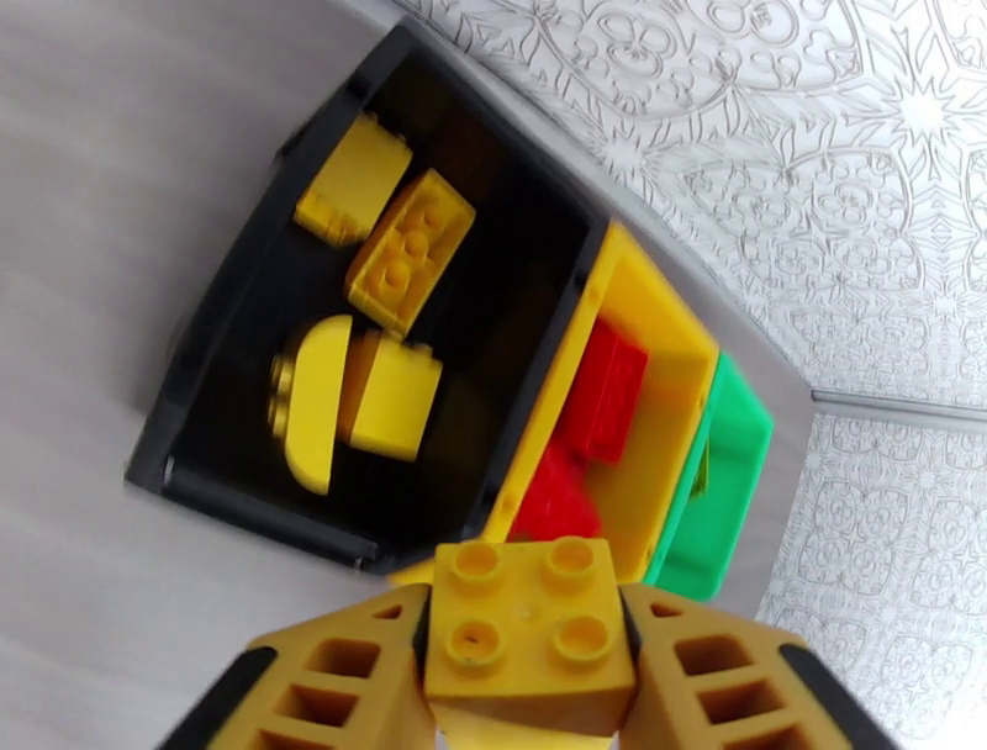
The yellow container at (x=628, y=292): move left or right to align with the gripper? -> Left
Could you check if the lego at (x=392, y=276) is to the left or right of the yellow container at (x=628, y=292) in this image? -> Left
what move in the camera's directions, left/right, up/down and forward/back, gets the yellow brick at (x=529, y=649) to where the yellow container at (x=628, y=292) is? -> 5.3 cm right / 7.8 cm up / 17.0 cm forward
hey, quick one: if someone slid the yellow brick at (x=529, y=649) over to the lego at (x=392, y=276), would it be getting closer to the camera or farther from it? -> Farther
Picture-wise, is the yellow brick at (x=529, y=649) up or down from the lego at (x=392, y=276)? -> Down
